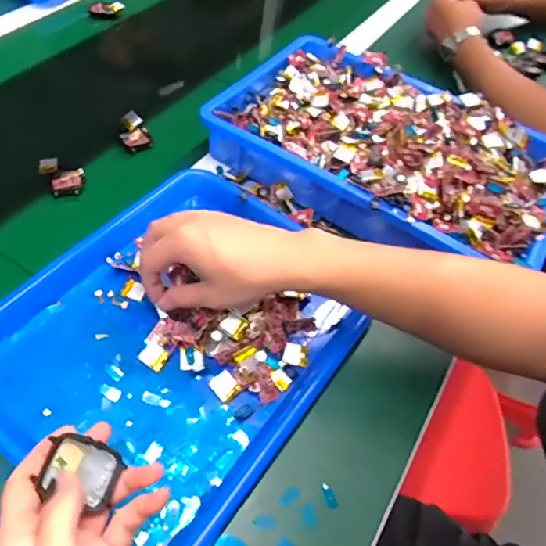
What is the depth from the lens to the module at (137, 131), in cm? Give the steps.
Edges: (128, 111), (147, 148)
Real size across the view ~ 5.2 cm
Apparent size = sqrt((147 - 128)**2 + (148 - 111)**2) = 42 px
Focal length ~ 500 px
Distance from the camera = focal length * real size / apparent size = 500 * 5.2 / 42 = 61.9 cm
